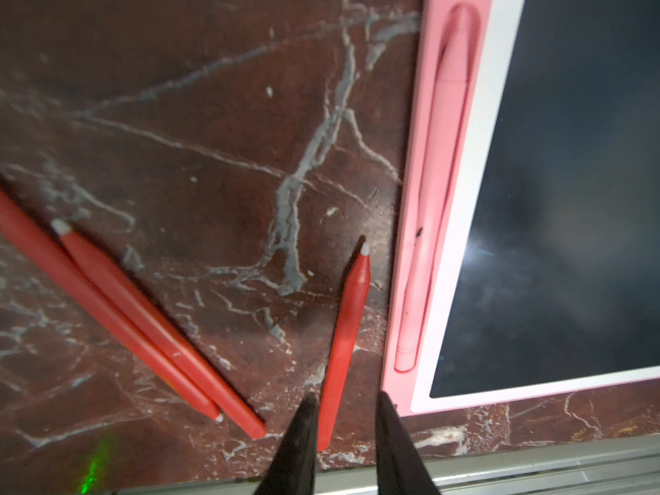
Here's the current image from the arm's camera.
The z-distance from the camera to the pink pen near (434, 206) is 0.088 m.
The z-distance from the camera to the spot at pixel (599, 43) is 0.071 m.
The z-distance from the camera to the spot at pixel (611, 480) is 0.215 m.
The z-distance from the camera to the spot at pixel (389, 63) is 0.073 m.
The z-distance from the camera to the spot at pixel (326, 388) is 0.126 m.
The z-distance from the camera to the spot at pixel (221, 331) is 0.108 m.
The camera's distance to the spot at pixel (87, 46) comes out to 0.067 m.
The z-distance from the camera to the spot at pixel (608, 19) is 0.069 m.
